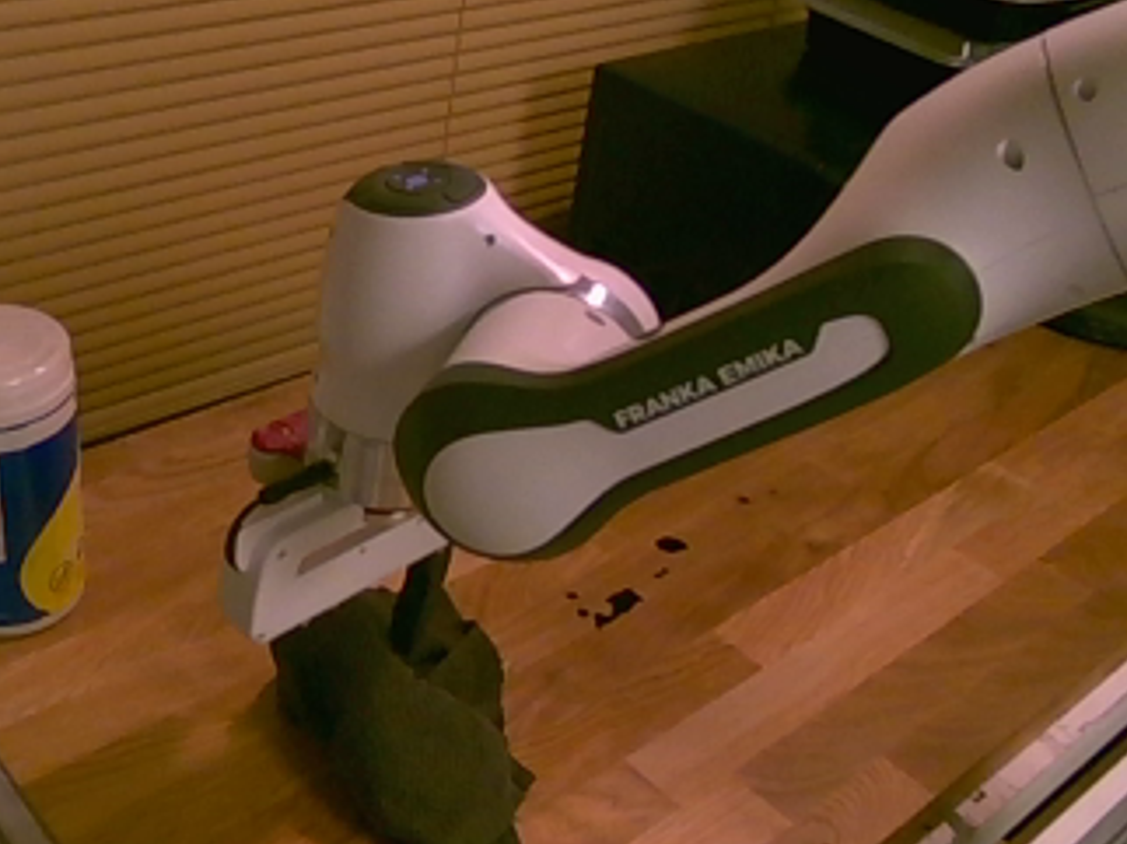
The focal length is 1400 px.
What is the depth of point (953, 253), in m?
0.539
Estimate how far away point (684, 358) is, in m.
0.570
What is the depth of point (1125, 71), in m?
0.514
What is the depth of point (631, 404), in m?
0.583
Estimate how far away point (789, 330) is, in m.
0.553
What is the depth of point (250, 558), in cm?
74.8
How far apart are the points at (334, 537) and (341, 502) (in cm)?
2.3
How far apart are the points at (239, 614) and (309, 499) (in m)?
0.076
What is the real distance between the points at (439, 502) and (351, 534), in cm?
16.4
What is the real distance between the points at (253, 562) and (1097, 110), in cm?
44.7
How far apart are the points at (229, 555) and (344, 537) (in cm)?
6.6
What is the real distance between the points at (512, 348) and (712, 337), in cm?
10.4
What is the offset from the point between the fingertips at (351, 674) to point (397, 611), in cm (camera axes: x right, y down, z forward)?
2.9, -3.9, 1.0
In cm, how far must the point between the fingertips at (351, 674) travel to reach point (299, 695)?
5.4
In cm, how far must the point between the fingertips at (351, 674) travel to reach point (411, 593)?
6.5
